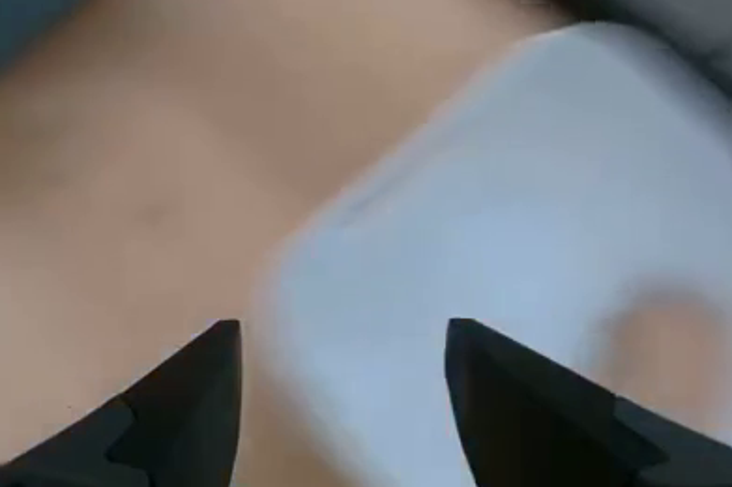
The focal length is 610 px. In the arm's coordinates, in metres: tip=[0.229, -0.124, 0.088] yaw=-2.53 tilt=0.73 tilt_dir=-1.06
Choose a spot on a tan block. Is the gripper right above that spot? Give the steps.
Tan block: pixel (659, 345)
Spot straight below the gripper: (288, 398)
Error right in the image ≈ 0.127 m
Error up in the image ≈ 0.017 m
Image right, in the arm's axes = (cos(yaw), sin(yaw)) = (cos(-2.53), sin(-2.53)) = (-0.819, -0.574)
Image up, in the arm's axes = (-sin(yaw), cos(yaw)) = (0.574, -0.819)
Move = error right × image right + error up × image up = 0.127 × (-0.819, -0.574) + 0.017 × (0.574, -0.819) = (-0.094, -0.087) m
New position = tip + move = (0.229, -0.124) + (-0.094, -0.087) = (0.135, -0.211) m
Length of the move = √((-0.094)² + (-0.087)²) = 0.128 m
Lined up (within 0.02 m)? 0.128 ≥ 0.02, so no
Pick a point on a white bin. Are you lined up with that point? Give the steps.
White bin: pixel (506, 180)
Spot straight below the gripper: (288, 398)
Error right in the image ≈ 0.082 m
Error up in the image ≈ 0.079 m
Image right, in the arm's axes = (cos(yaw), sin(yaw)) = (cos(-2.53), sin(-2.53)) = (-0.819, -0.574)
Image up, in the arm's axes = (-sin(yaw), cos(yaw)) = (0.574, -0.819)
Move = error right × image right + error up × image up = 0.082 × (-0.819, -0.574) + 0.079 × (0.574, -0.819) = (-0.022, -0.112) m
New position = tip + move = (0.229, -0.124) + (-0.022, -0.112) = (0.207, -0.236) m
Length of the move = √((-0.022)² + (-0.112)²) = 0.114 m
Lined up (within 0.02 m)? 0.114 ≥ 0.02, so no
